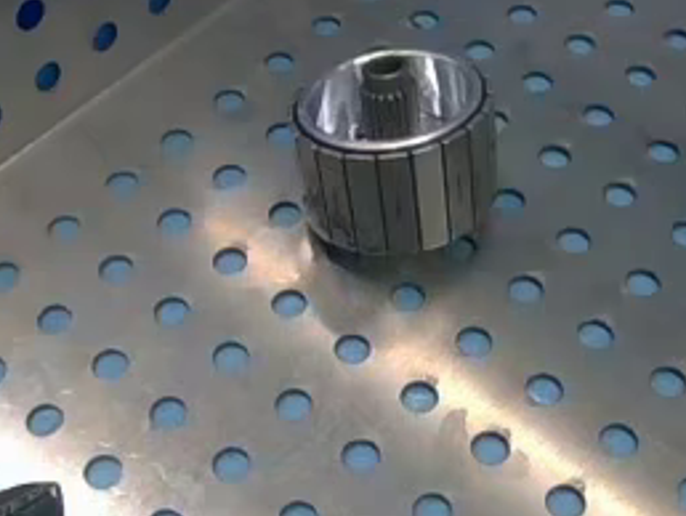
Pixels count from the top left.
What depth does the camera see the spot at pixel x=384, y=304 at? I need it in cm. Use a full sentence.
The distance from the camera to the spot at pixel x=384, y=304 is 21.5 centimetres.

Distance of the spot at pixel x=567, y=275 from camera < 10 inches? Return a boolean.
true

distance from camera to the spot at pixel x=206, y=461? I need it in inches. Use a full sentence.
In this image, the depth of the spot at pixel x=206, y=461 is roughly 7.6 inches.

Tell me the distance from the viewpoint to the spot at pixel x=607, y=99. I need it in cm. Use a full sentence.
From the lens, the spot at pixel x=607, y=99 is about 25.3 centimetres away.

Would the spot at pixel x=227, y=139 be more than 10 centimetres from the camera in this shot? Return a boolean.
true

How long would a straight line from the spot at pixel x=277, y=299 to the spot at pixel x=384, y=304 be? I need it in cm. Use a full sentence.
The distance of the spot at pixel x=277, y=299 from the spot at pixel x=384, y=304 is about 2.2 centimetres.

